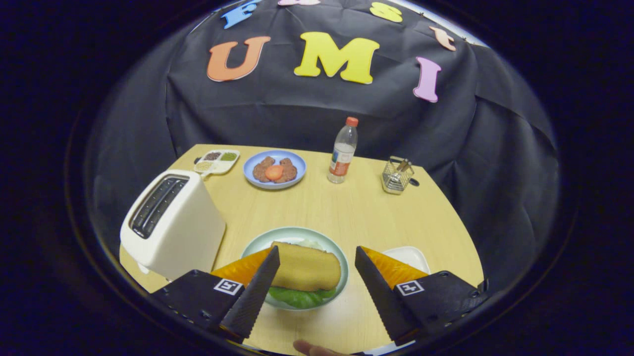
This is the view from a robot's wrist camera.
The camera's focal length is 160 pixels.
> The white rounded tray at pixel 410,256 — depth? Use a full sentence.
The depth at the white rounded tray at pixel 410,256 is 0.303 metres.
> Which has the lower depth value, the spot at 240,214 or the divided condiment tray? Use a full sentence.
Between the spot at 240,214 and the divided condiment tray, the one closer to the camera is the spot at 240,214.
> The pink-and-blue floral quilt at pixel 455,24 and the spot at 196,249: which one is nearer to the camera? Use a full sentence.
I can't see the pink-and-blue floral quilt here.
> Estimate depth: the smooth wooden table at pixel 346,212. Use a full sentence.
In this image, the depth of the smooth wooden table at pixel 346,212 is roughly 0.413 metres.
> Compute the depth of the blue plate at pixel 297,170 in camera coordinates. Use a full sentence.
In camera coordinates, the blue plate at pixel 297,170 has a depth of 0.515 metres.
